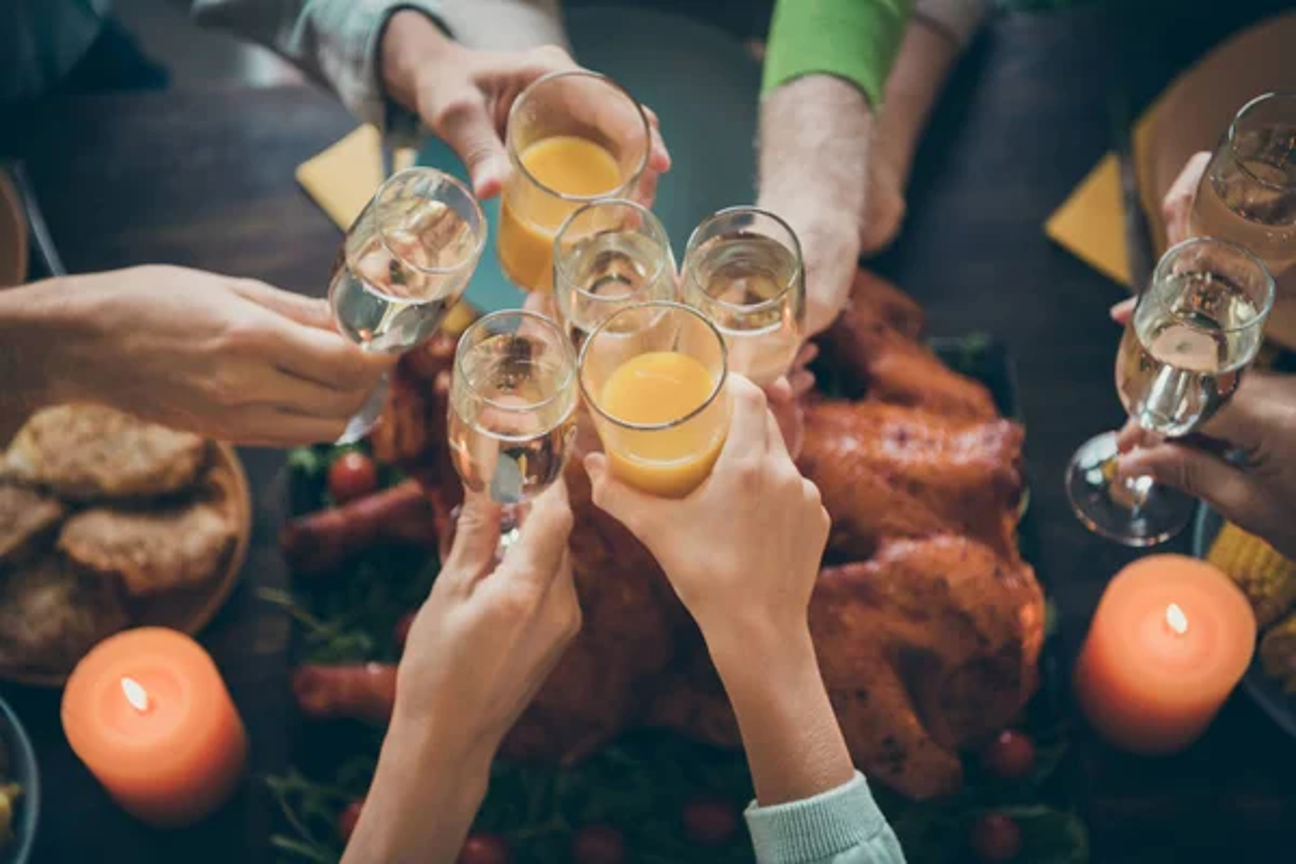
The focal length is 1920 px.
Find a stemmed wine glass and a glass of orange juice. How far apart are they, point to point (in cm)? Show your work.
Stemmed wine glass: at (1173, 379), depth ≈ 89.9 cm
Glass of orange juice: at (564, 165), depth ≈ 93.9 cm
Difference in the image plane ≈ 30.6 cm
Depth difference = 93.9 - 89.9 = 4.0 cm
Straight-line distance = √(difference in the image plane² + depth difference²) = √(30.6² + 4.0²) = 30.9 cm
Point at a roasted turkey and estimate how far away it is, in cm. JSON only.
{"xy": [875, 590], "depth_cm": 95.2}
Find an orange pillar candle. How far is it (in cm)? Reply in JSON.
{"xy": [156, 726], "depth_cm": 95.1}
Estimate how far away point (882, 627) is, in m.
0.949
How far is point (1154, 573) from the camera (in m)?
0.967
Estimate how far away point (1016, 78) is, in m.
1.188
